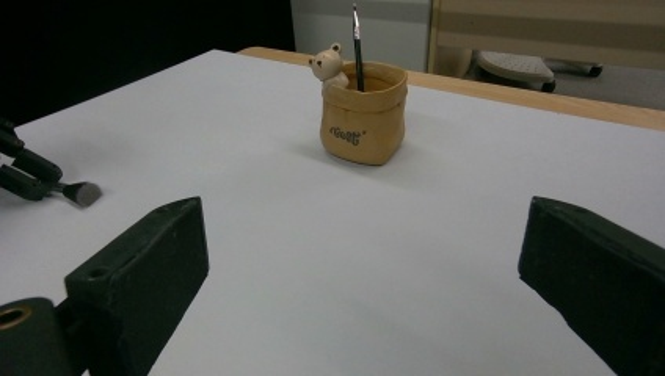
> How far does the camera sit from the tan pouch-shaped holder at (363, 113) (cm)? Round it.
The tan pouch-shaped holder at (363, 113) appears at a camera distance of 29 cm.
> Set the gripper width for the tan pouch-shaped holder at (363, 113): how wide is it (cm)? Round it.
In reality, the tan pouch-shaped holder at (363, 113) is 7 cm wide.
